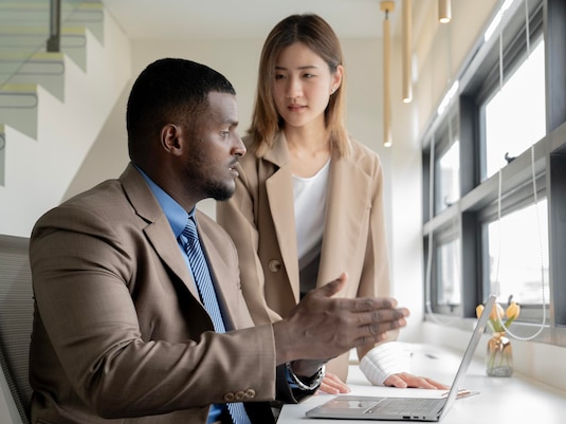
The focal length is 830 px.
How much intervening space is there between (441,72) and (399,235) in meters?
1.55

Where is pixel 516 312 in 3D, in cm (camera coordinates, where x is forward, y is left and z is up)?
(238, -68, -29)

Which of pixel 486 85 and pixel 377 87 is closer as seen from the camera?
pixel 486 85

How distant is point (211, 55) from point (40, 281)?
16.5 ft

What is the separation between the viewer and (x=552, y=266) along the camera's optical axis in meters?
2.26

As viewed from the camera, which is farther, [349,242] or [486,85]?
[486,85]

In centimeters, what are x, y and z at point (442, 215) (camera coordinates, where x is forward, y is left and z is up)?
(472, -92, -2)

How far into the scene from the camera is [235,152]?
145 centimetres

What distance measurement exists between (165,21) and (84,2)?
1.03 meters

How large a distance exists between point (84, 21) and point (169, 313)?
3852mm

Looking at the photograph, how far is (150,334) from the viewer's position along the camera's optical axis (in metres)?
1.23

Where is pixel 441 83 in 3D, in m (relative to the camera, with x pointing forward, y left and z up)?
(4.49, -0.87, 0.70)

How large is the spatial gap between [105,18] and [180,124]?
14.0 ft

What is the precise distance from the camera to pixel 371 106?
19.4 feet

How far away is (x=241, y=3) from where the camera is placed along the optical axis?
541cm

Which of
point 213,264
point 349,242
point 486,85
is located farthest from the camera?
point 486,85

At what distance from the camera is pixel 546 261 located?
2688 millimetres

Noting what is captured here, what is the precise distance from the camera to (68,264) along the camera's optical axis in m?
1.13

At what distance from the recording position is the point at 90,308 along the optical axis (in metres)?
1.08

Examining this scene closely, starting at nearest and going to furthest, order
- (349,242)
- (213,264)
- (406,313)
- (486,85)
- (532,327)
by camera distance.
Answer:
(406,313) → (213,264) → (349,242) → (532,327) → (486,85)

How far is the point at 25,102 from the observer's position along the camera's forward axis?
3530mm

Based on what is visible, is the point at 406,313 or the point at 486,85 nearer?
the point at 406,313

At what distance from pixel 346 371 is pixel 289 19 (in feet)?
2.82
